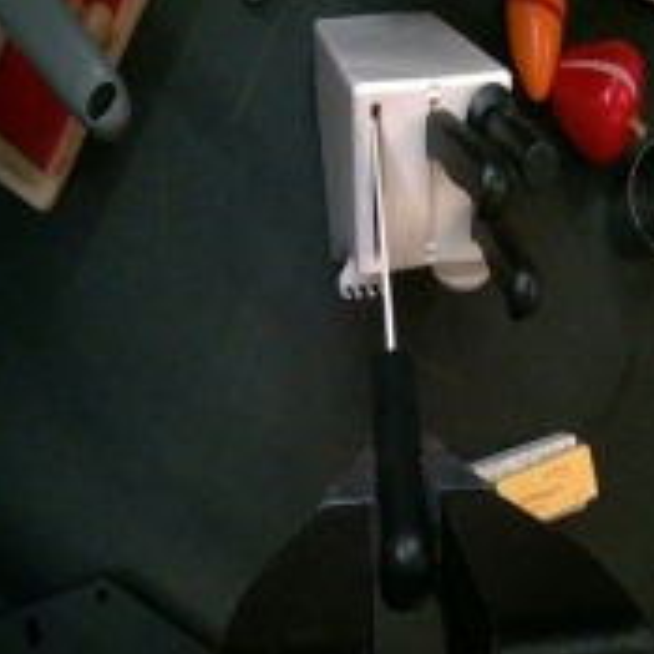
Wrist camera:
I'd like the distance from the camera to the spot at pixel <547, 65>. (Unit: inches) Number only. 14.4
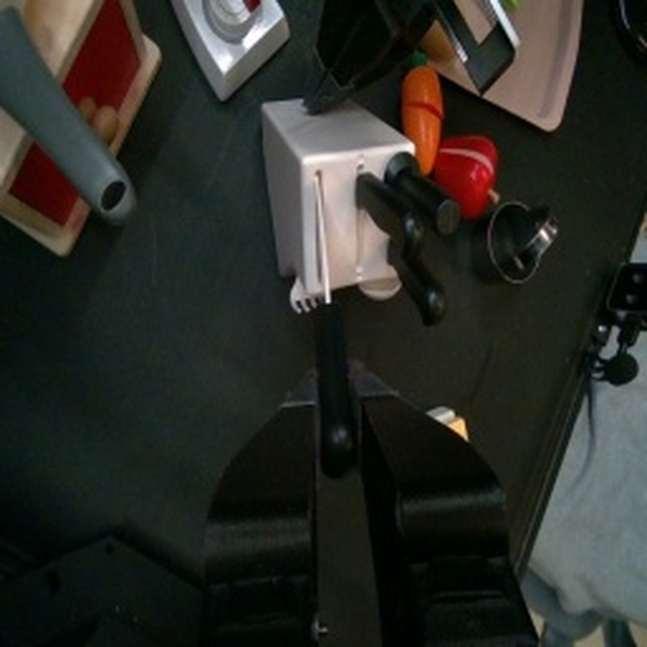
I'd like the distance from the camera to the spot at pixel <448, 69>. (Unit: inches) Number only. 14.9
